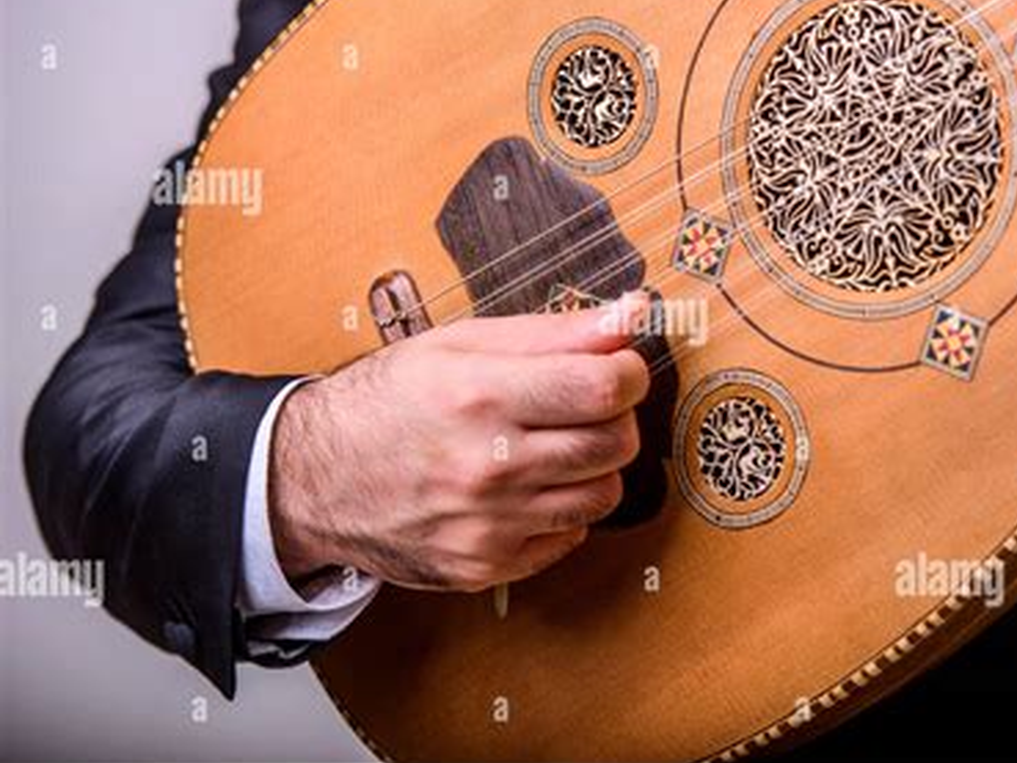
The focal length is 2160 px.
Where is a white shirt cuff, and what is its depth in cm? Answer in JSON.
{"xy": [268, 579], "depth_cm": 87.7}
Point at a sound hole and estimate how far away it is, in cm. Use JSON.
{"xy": [875, 144], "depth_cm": 78.7}
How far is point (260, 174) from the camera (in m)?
0.91
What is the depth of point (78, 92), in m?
1.02
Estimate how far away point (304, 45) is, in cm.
90.8
